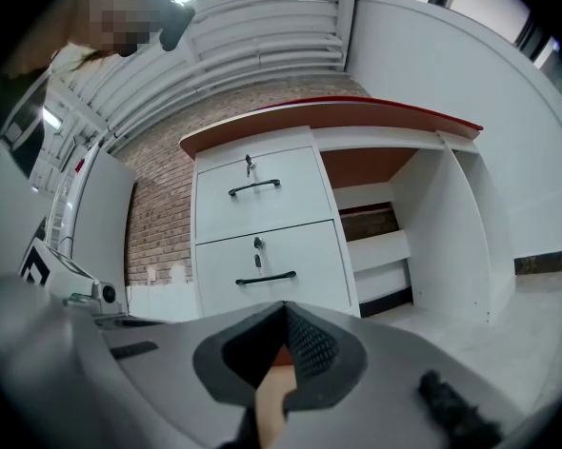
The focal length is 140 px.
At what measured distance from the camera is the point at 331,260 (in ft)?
0.833

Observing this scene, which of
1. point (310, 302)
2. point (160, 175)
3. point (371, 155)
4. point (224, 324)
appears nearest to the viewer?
point (224, 324)

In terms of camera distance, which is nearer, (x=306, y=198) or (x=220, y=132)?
(x=306, y=198)

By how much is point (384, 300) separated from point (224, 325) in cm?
91.3

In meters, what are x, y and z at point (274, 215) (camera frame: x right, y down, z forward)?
(-0.012, -0.018, 0.289)

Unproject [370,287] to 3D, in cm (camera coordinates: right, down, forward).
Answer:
(48.7, 34.4, 66.7)

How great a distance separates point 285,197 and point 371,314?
0.808 metres

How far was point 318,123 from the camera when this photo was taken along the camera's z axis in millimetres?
338

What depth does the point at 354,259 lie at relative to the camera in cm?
62.1

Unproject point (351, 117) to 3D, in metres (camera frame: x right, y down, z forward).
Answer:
(0.190, -0.295, 0.319)

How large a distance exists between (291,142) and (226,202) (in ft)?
0.707

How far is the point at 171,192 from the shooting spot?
3.465 ft

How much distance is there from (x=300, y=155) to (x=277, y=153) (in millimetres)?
55

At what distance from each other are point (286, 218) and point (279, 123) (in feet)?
0.826

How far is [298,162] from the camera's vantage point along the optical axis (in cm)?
31.5

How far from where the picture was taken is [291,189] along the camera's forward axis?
299mm

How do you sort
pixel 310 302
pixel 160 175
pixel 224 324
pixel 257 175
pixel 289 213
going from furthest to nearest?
pixel 160 175 > pixel 257 175 > pixel 289 213 > pixel 310 302 > pixel 224 324

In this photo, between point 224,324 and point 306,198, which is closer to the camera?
point 224,324

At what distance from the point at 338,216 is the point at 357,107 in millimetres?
300

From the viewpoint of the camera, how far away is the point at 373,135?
33.4 cm

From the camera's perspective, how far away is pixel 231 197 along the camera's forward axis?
1.023 ft

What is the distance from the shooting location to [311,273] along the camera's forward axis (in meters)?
0.252

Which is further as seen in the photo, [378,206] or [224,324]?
[378,206]
